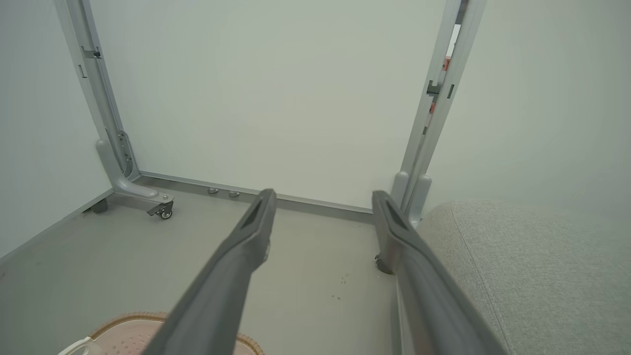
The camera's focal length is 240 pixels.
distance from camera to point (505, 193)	69.8 centimetres
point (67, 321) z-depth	50.6 centimetres
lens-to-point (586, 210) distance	67.2 centimetres
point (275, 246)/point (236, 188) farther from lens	Point (236, 188)
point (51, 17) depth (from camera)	53.5 centimetres
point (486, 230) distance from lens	35.6 centimetres
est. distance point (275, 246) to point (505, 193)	69.9 centimetres
